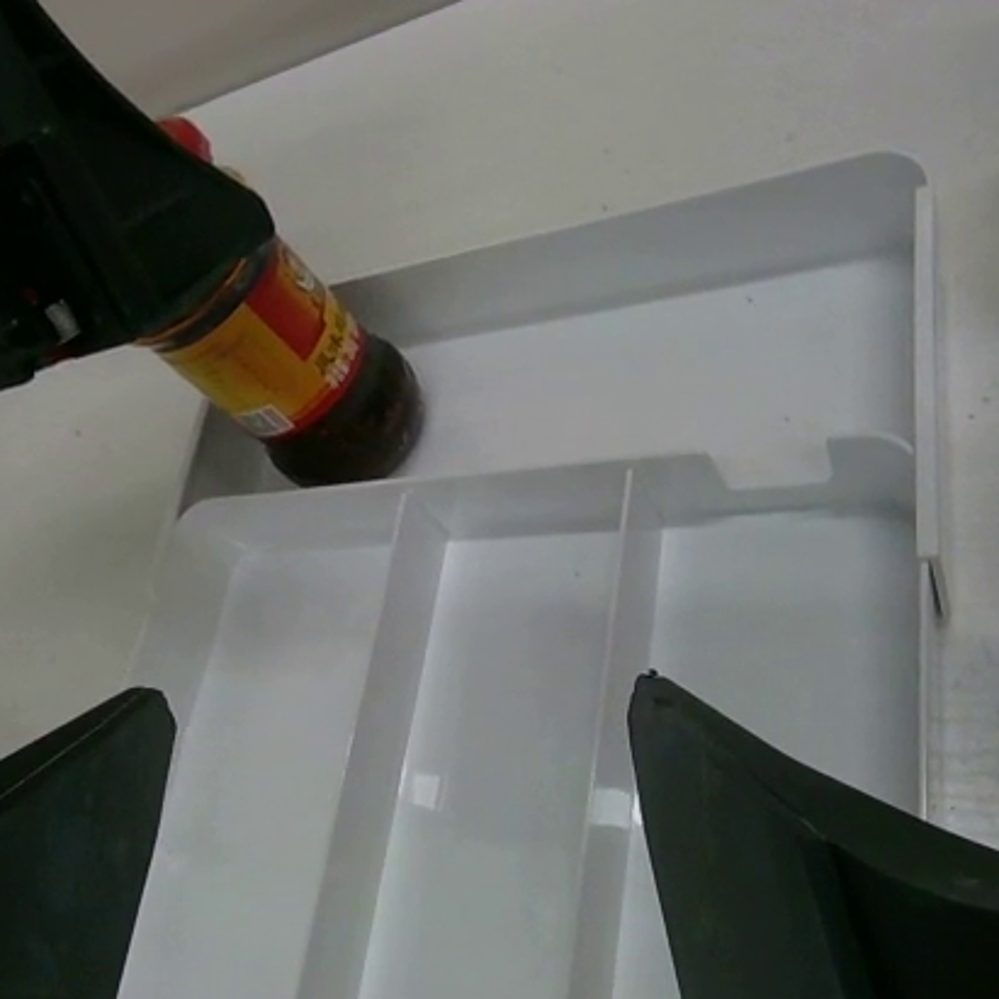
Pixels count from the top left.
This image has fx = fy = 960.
gripper approach offset of the yellow label located at (285, 348): 18.0 cm.
the white divided tray located at (791, 305) depth value: 32.1 cm.
the white divided tray located at (791, 305) sideways correction: Right 12.8 cm.
the yellow label located at (285, 348) horizontal side vs hand: Left.
